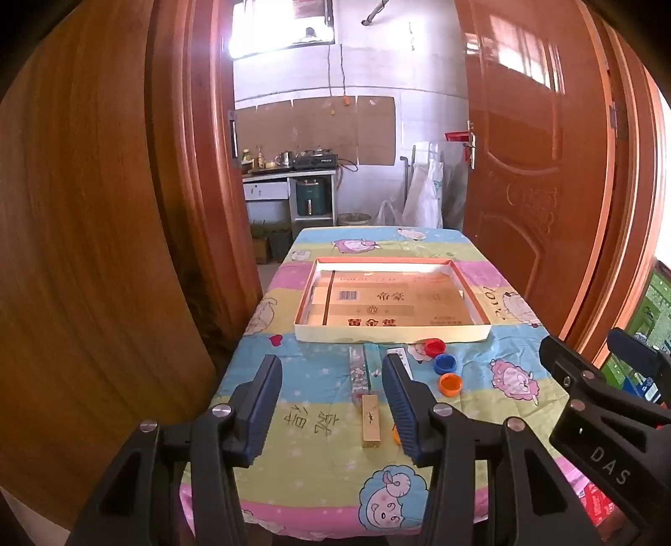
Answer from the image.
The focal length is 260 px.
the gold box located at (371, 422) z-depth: 248 mm.
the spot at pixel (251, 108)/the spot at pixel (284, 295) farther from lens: The spot at pixel (251, 108).
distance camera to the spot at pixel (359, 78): 1663 mm.
